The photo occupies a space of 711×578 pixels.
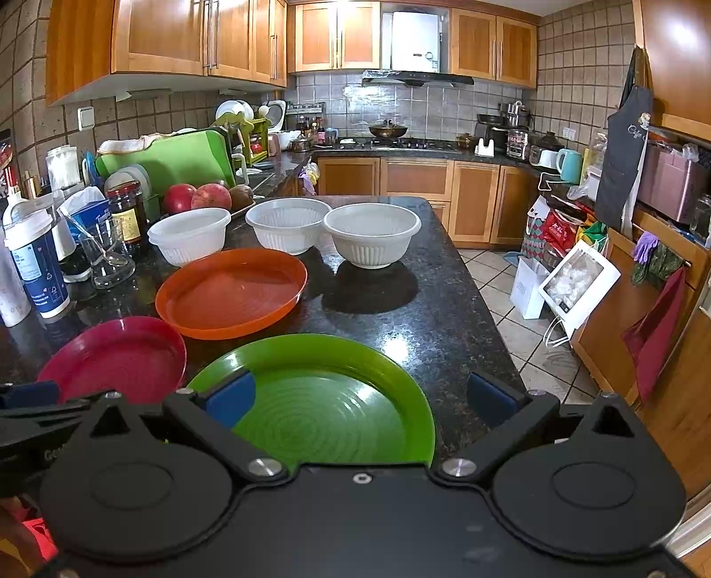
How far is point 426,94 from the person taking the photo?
103.71 inches

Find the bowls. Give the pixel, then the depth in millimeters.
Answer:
(373,238), 381 millimeters

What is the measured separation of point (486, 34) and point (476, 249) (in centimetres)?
197.9

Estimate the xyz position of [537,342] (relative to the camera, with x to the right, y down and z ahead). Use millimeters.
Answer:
(1047, 293, 1811)

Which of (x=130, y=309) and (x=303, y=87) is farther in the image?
(x=303, y=87)

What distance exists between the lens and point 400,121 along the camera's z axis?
109.97 inches

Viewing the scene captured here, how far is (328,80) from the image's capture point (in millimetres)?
2573

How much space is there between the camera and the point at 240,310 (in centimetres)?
35.2

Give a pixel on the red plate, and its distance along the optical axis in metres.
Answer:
(116, 356), 0.274 metres

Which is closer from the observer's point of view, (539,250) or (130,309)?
(130,309)

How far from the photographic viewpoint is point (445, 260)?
1.540 feet

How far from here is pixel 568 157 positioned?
1746mm

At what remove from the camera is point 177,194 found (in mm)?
561

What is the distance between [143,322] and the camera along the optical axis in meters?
0.298

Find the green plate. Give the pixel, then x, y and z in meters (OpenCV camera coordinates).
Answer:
(325, 400), at (-0.031, 0.082, 0.245)

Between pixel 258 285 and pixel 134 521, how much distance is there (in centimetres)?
37.4

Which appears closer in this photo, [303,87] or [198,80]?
[198,80]

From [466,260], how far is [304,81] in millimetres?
2192

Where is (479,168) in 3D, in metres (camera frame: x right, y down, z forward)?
(0.934, -1.018, 2.459)

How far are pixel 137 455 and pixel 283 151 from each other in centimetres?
273.2

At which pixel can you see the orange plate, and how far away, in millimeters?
[231, 291], 384 millimeters
